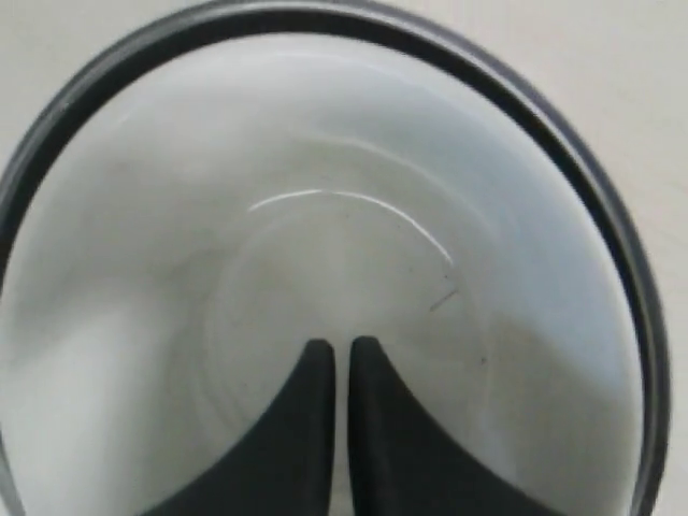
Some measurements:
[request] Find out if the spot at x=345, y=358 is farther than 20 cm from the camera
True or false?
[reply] False.
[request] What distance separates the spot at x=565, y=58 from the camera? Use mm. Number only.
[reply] 166
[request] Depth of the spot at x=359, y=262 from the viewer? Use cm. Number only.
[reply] 16.1
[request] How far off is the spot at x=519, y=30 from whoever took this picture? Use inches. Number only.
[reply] 6.7
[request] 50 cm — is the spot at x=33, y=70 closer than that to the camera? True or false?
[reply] True.
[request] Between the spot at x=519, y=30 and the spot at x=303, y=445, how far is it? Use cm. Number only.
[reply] 14.7
